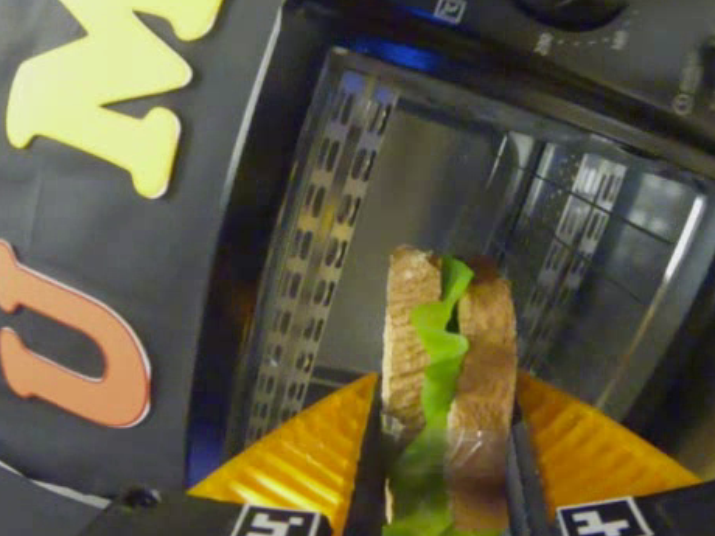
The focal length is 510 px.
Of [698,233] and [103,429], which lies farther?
[103,429]

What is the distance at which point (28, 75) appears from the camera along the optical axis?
54.5cm

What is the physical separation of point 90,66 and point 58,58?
62mm

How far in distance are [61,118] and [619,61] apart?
0.68 m

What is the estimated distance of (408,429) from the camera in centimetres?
11.8

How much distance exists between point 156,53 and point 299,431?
0.59 m

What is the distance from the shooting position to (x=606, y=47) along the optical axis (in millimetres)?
104

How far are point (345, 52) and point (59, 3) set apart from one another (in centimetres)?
66.2

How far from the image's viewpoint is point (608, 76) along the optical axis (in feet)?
0.35

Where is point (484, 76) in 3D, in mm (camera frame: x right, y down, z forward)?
(31, -53, 112)

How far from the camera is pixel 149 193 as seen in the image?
604 millimetres

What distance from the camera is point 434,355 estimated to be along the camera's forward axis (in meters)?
0.12

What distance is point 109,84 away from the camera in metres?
0.55

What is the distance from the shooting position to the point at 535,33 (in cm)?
10.2

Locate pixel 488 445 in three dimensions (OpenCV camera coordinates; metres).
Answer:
(0.029, 0.049, 0.109)

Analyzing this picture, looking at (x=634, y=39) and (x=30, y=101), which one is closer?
(x=634, y=39)

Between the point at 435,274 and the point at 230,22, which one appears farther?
the point at 230,22

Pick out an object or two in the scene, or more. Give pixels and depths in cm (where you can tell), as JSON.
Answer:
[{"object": "oven", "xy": [524, 121]}, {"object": "wire rack", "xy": [588, 230]}, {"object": "sandwich", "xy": [451, 386], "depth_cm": 11.7}]
